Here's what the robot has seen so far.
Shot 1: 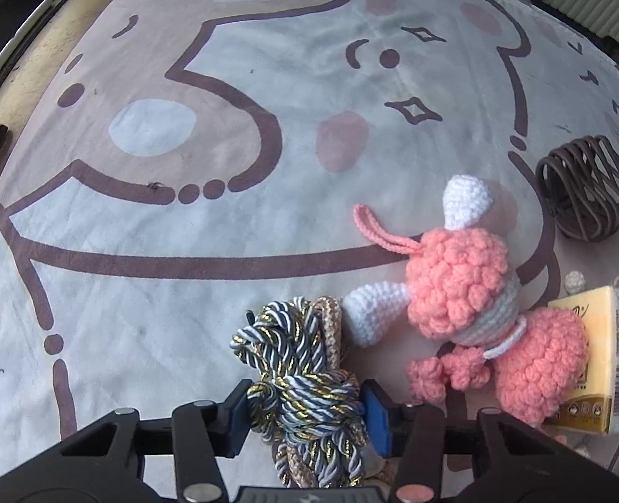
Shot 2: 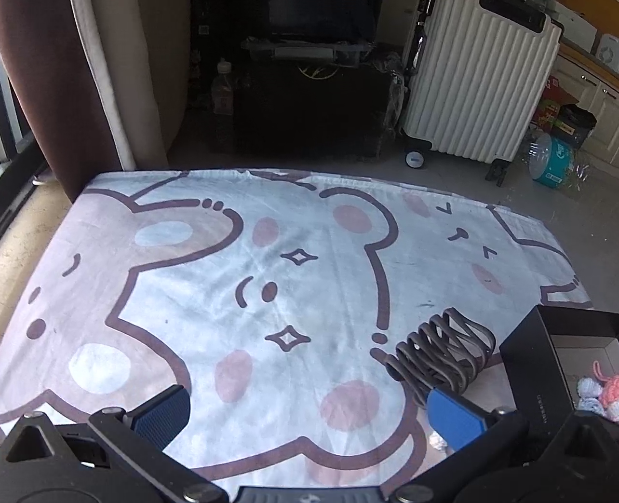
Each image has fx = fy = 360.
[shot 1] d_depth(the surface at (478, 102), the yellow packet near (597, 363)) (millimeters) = 100
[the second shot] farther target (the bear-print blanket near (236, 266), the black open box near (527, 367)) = bear-print blanket
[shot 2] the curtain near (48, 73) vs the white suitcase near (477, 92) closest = curtain
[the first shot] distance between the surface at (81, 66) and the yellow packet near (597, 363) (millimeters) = 413
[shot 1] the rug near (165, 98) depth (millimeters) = 216
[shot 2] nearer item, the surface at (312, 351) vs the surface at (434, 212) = surface at (312, 351)
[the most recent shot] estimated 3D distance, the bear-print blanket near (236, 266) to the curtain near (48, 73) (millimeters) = 325
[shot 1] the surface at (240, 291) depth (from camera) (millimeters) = 177
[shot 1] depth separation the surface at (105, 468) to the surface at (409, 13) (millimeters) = 208
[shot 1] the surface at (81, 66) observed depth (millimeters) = 232
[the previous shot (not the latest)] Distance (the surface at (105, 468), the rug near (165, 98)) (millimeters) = 226
